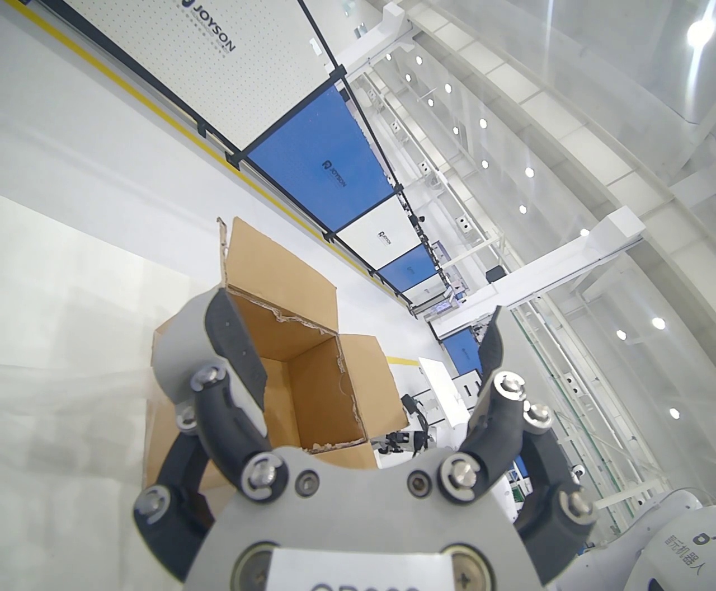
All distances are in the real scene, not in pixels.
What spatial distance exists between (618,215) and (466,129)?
393.7 centimetres

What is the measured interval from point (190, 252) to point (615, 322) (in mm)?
7367

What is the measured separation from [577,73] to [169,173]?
6.088 metres

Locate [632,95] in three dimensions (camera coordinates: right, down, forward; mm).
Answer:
(3968, -2965, 3440)

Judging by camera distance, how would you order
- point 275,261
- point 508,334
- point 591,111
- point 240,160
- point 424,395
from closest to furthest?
1. point 508,334
2. point 275,261
3. point 240,160
4. point 424,395
5. point 591,111

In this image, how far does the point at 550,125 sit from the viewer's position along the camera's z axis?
181.13 inches

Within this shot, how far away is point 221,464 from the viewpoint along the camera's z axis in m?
0.067

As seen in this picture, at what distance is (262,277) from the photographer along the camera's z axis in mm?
449

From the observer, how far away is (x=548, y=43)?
161.51 inches

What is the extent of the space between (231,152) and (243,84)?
53.9 centimetres

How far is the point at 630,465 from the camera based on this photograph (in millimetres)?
4728

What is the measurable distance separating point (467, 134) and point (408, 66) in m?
2.380

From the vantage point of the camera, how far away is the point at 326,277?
284.8 cm

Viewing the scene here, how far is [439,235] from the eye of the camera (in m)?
6.718

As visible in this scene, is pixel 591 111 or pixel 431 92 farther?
pixel 431 92

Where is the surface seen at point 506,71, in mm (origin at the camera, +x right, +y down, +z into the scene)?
(2805, -4420, 4944)

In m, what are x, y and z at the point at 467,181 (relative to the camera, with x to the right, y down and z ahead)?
(2.681, -2.950, 6.775)

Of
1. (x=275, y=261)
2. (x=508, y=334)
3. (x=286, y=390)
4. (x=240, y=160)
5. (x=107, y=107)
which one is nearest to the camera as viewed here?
(x=508, y=334)

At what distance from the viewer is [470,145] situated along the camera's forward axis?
21.248ft

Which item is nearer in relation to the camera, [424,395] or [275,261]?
[275,261]

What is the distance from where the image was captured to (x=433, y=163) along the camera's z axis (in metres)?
6.771

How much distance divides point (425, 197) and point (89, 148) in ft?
21.442

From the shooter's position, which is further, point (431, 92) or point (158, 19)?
point (431, 92)
